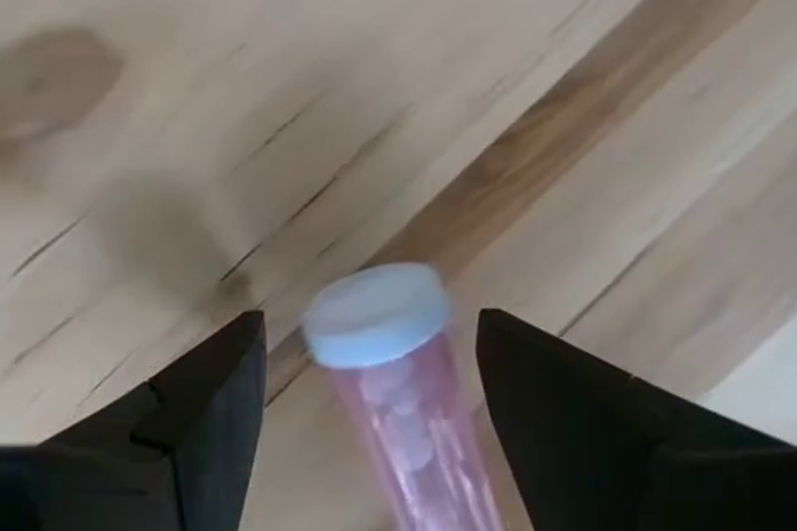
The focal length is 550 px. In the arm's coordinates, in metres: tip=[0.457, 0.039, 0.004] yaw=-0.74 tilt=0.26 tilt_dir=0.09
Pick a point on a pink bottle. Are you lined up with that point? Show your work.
Pink bottle: at (376, 316)
Going straight down, the gripper lands at: (383, 331)
Error right in the picture ~ -0.002 m
Error up in the picture ~ 0.004 m
Picture right, in the arm's axes = (cos(yaw), sin(yaw)) = (cos(-0.74), sin(-0.74)) = (0.738, -0.674)
Picture up, in the arm's axes = (-sin(yaw), cos(yaw)) = (0.674, 0.738)
Move = error right * picture right + error up * picture up = -0.002 * (0.738, -0.674) + 0.004 * (0.674, 0.738) = (0.001, 0.004) m
New position = tip + move = (0.457, 0.039) + (0.001, 0.004) = (0.458, 0.043) m
Distance to move = sqrt(0.001**2 + 0.004**2) = 0.004 m
Lined up (within 0.02 m)? 0.004 < 0.02, so yes
